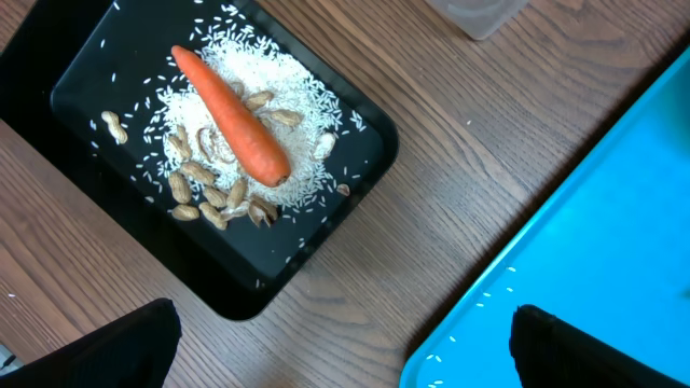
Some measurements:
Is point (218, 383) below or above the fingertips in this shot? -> below
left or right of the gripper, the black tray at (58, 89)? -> left
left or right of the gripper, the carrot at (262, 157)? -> left
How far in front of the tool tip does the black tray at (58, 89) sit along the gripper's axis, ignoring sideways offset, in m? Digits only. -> 0.226
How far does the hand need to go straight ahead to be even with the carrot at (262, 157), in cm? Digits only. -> 15.3
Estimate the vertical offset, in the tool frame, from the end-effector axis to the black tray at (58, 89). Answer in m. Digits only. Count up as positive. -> 0.024
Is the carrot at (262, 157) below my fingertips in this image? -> no
